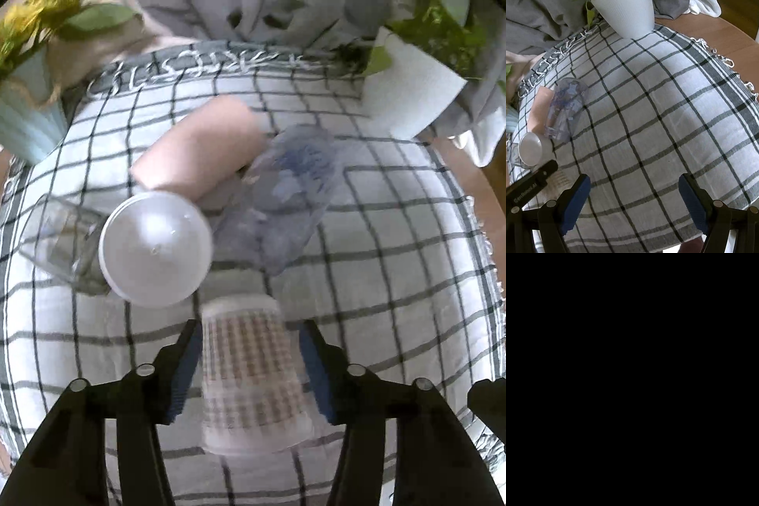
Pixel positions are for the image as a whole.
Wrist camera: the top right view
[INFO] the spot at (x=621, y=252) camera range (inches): 6.3
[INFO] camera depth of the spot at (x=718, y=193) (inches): 5.9
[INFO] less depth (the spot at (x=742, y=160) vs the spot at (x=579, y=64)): spot at (x=742, y=160)
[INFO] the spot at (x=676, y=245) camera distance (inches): 5.6
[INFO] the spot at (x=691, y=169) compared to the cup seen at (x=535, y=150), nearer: spot at (x=691, y=169)
